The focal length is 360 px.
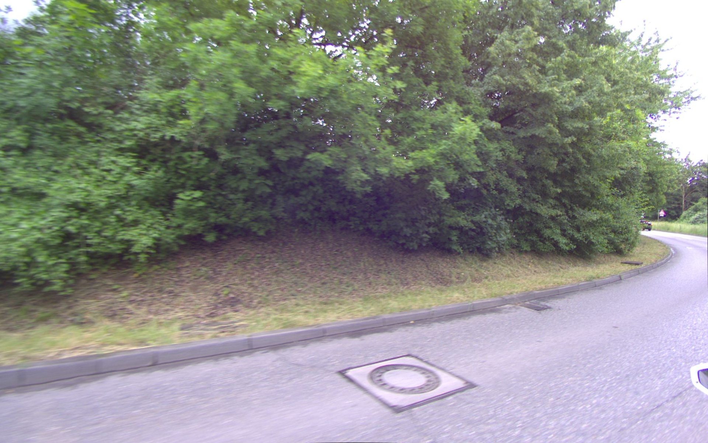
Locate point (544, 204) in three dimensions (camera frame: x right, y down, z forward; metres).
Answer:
(5.78, -0.59, 11.17)

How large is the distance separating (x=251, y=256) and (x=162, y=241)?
1550 millimetres

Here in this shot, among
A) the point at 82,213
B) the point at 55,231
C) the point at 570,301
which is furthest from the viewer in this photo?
the point at 570,301

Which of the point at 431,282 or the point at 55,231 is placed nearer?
the point at 55,231

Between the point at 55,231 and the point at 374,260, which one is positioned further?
the point at 374,260

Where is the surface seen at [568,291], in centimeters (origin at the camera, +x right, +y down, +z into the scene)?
(482, 147, 827)

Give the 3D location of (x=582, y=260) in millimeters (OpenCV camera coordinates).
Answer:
(8135, 1264, 13063)

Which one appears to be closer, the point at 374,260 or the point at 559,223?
the point at 374,260

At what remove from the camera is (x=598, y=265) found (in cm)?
1182

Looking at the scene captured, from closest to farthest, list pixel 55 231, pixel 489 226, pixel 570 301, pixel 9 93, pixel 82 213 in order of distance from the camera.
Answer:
pixel 55 231
pixel 82 213
pixel 9 93
pixel 570 301
pixel 489 226

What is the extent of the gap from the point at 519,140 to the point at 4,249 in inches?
407

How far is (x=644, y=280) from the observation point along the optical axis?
9.91 metres

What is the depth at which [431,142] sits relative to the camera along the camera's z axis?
688cm

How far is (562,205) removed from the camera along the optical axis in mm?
12174

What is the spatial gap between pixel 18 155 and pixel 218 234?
3.08 meters

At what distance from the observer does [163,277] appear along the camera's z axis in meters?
5.79

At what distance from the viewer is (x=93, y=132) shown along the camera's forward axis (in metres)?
6.28

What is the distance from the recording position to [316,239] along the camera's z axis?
8.05 m

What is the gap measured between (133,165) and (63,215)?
115 cm

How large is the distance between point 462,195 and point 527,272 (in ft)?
8.98

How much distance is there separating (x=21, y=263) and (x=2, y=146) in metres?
1.98

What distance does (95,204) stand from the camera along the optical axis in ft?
18.2

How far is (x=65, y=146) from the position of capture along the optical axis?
5.76 metres
